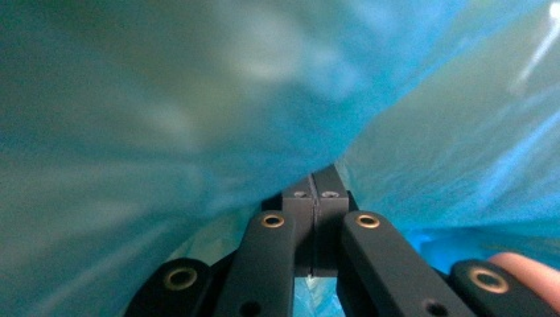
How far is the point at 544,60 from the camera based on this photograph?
0.704 ft

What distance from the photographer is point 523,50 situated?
0.707ft

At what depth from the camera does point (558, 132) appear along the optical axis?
0.216 m

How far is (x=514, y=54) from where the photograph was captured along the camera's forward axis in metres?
0.217

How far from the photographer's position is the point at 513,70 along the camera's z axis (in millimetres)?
218

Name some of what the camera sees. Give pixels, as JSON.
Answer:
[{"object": "blue film", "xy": [164, 119]}]
